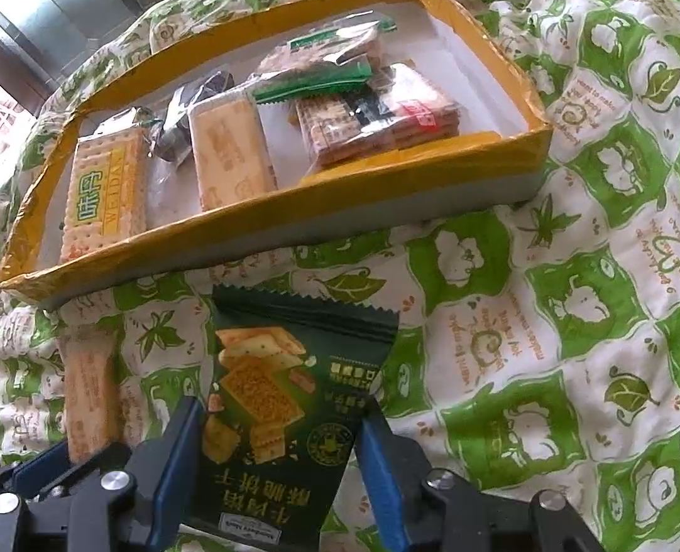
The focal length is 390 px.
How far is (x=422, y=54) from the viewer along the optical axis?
207mm

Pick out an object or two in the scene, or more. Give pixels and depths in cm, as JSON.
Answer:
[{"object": "yellow-rimmed snack tray", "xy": [168, 240], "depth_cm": 14.1}, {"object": "dark green cracker packet", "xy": [288, 416], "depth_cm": 9.9}]

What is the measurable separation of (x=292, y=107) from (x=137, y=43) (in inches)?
8.37

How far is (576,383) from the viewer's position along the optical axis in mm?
110

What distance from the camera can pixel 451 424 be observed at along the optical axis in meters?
0.121

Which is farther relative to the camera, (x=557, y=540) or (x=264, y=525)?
(x=264, y=525)

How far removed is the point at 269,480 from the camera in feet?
0.323

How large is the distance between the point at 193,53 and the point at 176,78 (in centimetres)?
2.6

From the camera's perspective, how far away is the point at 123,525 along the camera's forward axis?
0.055m

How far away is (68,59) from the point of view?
2.816 feet

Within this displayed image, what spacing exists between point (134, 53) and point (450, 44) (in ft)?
0.909

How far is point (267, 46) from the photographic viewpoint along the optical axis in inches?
9.53

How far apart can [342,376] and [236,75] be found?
23.0 cm

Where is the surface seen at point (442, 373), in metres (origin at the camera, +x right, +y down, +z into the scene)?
(0.037, 0.034, 0.132)

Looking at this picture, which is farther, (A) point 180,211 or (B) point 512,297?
(A) point 180,211

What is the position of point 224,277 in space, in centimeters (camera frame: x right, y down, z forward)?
(-5.2, 0.0, 16.7)

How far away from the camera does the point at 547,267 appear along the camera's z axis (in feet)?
0.440

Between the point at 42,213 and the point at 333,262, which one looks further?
the point at 42,213
